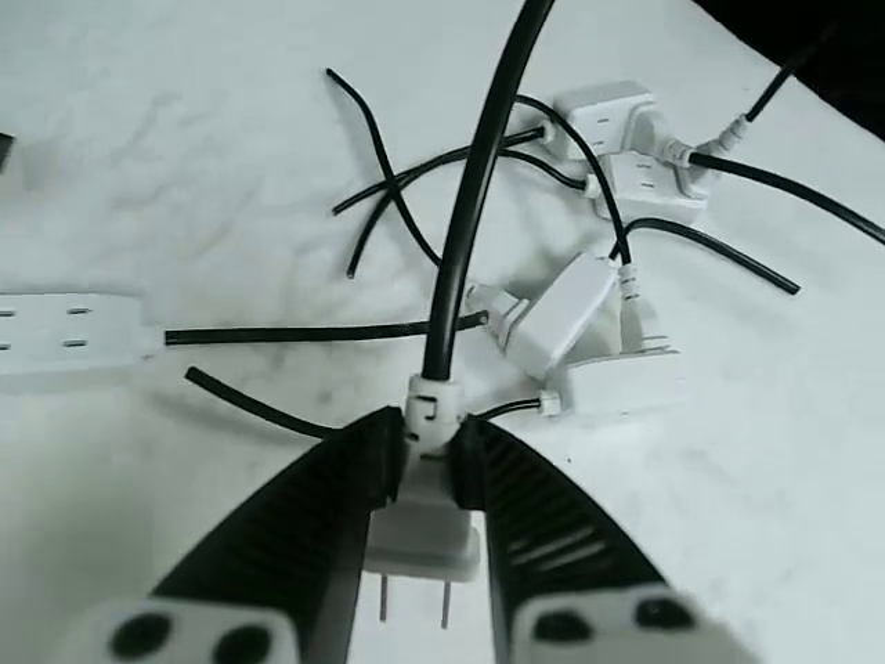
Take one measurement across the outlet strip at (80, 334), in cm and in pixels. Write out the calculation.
Real size ~ 2.8 cm
Edges: (80, 293), (80, 370)
Size in the image = 370 - 293 = 77 px
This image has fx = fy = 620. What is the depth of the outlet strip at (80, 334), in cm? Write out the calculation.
Depth = focal length * real size / size in the image = 620 * 2.8 / 77 = 22.5 cm
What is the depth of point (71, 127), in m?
0.256
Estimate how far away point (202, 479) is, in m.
0.210
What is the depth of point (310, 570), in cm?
8.7
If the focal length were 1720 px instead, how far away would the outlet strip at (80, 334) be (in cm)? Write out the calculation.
Depth = focal length * real size / size in the image = 1720 * 2.8 / 77 = 62.5 cm
